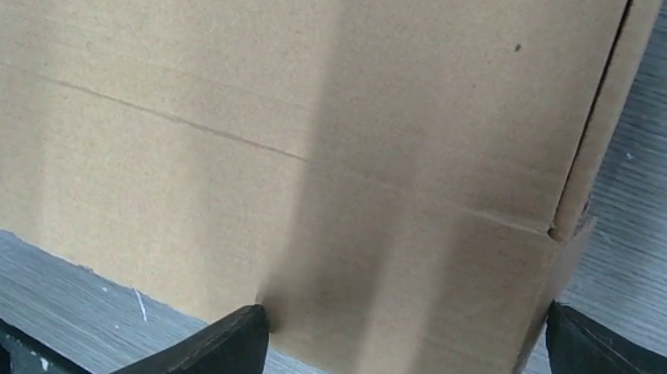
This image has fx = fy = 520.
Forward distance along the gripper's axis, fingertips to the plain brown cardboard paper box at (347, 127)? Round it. 0.02 metres ahead.
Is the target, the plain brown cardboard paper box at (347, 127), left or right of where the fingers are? Going by the photo, left.
